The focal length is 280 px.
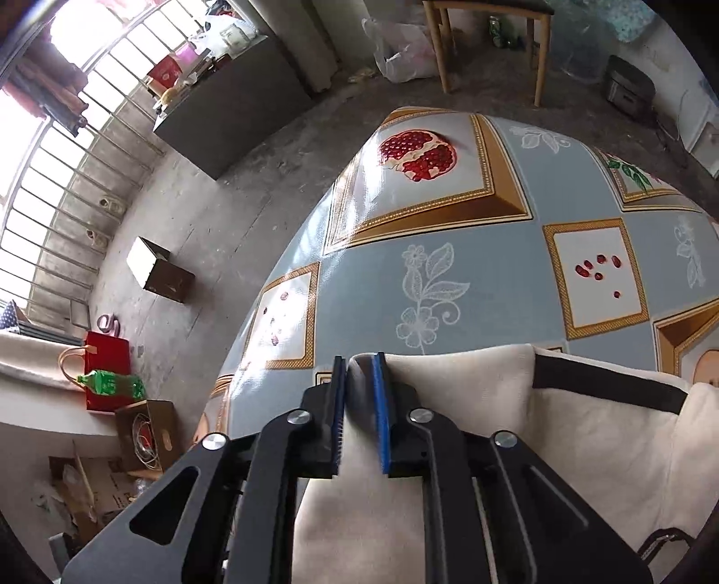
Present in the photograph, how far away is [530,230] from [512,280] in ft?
0.12

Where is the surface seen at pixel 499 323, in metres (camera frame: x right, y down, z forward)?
(0.080, 0.014, 0.140)

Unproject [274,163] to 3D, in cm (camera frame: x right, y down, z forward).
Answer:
(-31.4, -52.0, 95.1)

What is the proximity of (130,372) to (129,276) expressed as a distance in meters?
0.59

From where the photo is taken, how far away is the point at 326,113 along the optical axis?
93.5 cm

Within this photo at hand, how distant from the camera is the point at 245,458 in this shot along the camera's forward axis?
63 millimetres

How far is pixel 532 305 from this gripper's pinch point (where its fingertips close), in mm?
105

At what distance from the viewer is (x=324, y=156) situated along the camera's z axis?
86.9 cm

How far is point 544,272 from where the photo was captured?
137 millimetres

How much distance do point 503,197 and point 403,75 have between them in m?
1.05

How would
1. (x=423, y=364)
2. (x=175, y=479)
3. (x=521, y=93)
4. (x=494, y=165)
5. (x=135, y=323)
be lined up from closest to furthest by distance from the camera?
1. (x=175, y=479)
2. (x=423, y=364)
3. (x=494, y=165)
4. (x=521, y=93)
5. (x=135, y=323)

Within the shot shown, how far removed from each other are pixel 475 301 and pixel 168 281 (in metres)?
1.03

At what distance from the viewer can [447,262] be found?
0.523 ft

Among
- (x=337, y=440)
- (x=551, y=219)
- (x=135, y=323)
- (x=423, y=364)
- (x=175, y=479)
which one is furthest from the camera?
(x=135, y=323)

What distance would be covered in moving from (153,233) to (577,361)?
1.72 metres

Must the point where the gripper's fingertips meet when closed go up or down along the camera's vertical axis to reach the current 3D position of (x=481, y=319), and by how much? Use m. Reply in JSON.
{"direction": "up", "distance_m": 0.024}

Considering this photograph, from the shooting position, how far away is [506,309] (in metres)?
0.14

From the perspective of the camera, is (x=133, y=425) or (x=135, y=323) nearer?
(x=133, y=425)

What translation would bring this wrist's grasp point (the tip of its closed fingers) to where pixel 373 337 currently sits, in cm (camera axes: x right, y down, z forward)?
(0.9, -1.3, 3.5)

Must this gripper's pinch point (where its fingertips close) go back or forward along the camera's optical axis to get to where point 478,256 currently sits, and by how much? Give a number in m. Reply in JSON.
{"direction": "forward", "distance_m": 0.024}

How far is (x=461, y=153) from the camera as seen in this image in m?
0.18

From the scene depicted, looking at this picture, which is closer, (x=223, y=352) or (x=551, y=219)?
(x=551, y=219)

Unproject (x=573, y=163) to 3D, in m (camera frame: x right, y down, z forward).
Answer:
(0.165, -0.102, 0.143)

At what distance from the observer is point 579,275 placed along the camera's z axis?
12.8 centimetres

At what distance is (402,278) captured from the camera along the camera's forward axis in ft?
0.55

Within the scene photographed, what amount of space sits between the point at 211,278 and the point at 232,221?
0.23 m
